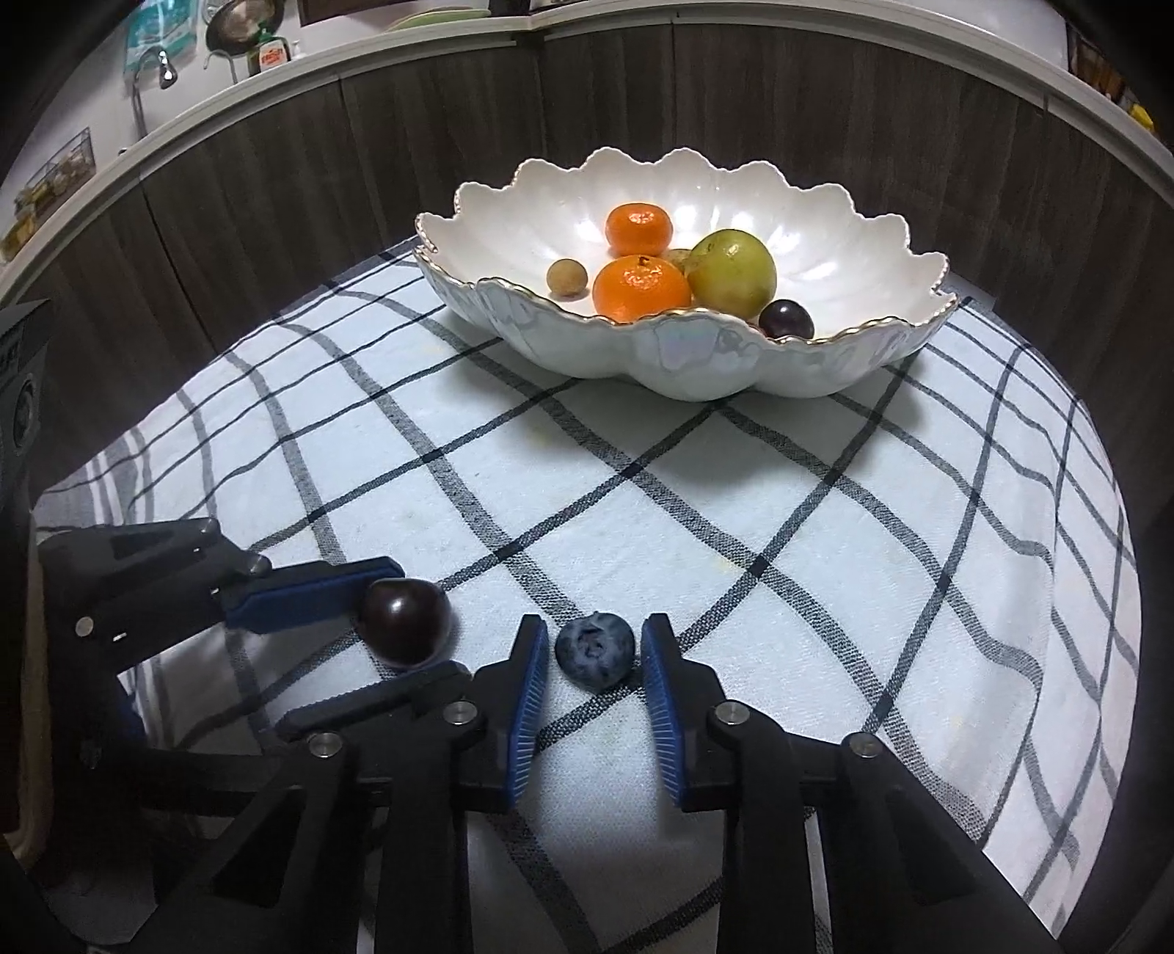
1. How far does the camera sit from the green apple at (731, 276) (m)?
It's 0.185 m away.
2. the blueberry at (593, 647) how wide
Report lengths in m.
0.021 m
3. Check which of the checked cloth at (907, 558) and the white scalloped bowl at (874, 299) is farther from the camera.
My answer is the white scalloped bowl.
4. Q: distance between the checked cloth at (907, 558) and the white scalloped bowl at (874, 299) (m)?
0.155 m or so.
